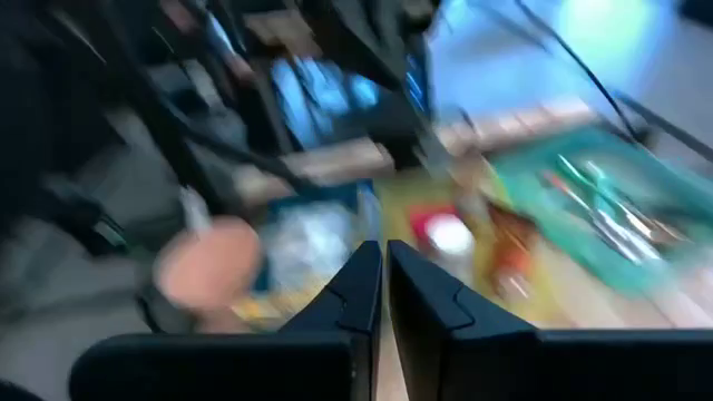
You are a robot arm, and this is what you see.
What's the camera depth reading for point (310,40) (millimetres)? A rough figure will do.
Approximately 277 mm.

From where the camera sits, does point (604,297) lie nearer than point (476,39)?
Yep.

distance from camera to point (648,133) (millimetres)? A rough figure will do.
Approximately 613 mm.

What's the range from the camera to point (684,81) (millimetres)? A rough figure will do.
Approximately 2172 mm.

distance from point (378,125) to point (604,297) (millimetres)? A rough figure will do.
Approximately 386 mm.

